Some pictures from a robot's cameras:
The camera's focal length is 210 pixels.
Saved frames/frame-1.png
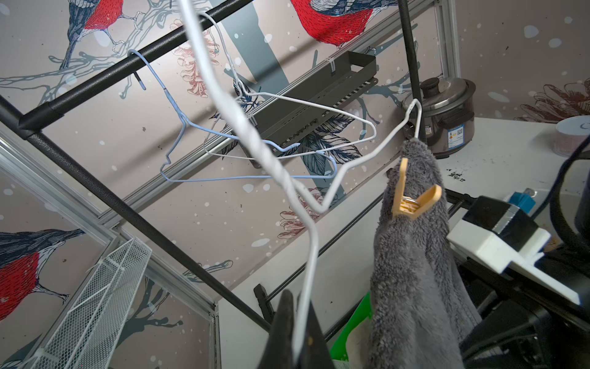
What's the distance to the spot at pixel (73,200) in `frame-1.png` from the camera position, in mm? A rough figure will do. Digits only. 493
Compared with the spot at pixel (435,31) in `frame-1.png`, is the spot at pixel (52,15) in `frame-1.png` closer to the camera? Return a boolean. true
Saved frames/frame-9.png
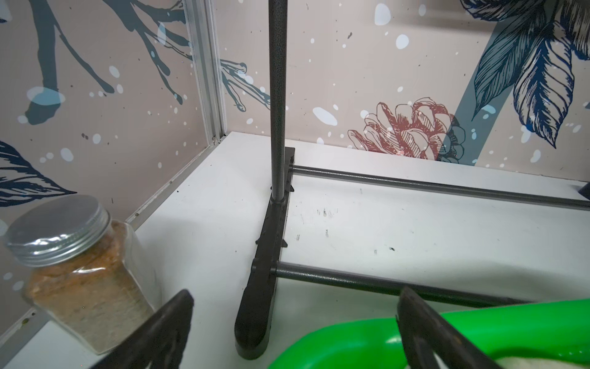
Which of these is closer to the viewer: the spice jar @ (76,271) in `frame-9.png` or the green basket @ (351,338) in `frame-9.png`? green basket
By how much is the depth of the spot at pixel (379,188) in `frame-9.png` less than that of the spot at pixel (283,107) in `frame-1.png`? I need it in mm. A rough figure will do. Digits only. 225
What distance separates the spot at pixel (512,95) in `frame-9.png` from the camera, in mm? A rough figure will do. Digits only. 422
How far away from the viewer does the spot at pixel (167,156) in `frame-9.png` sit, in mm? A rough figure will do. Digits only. 406
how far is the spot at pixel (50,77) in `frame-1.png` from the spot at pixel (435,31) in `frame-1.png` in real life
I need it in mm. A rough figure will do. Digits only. 1104
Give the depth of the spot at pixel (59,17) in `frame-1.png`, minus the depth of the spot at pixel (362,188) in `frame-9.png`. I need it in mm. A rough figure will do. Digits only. 59
